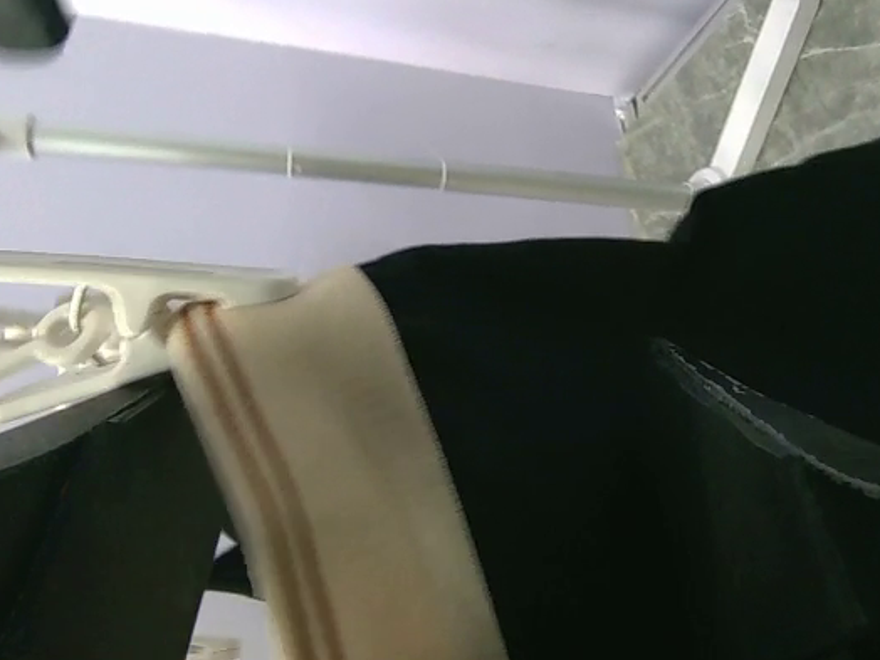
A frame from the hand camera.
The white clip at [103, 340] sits 7 cm from the gripper's fingertips.
